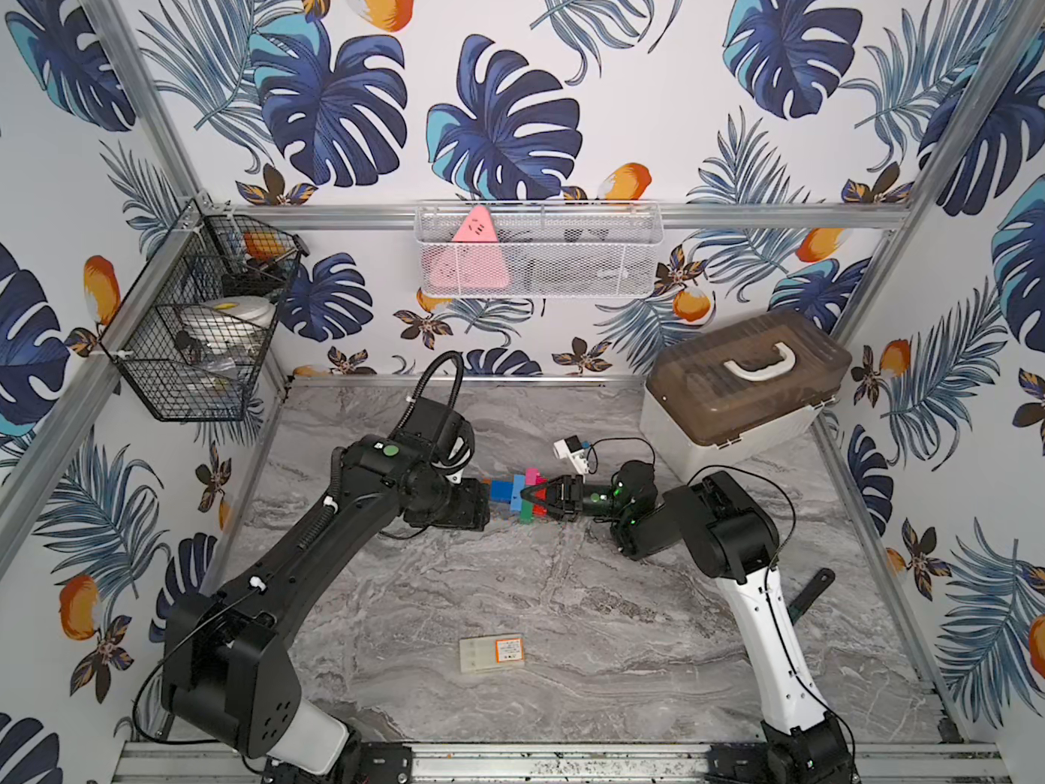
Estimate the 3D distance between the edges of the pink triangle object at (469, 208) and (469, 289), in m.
0.127
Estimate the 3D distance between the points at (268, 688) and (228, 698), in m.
0.028
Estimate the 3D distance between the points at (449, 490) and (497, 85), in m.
0.587
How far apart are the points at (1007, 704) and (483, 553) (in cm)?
78.2
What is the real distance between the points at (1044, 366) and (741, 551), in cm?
46.0
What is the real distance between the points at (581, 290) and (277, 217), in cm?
53.0
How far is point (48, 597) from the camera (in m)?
0.663
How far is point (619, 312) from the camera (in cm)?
114.1
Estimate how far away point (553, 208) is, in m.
0.952
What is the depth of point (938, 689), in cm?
87.8
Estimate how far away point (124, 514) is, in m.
0.788
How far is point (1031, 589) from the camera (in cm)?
73.3
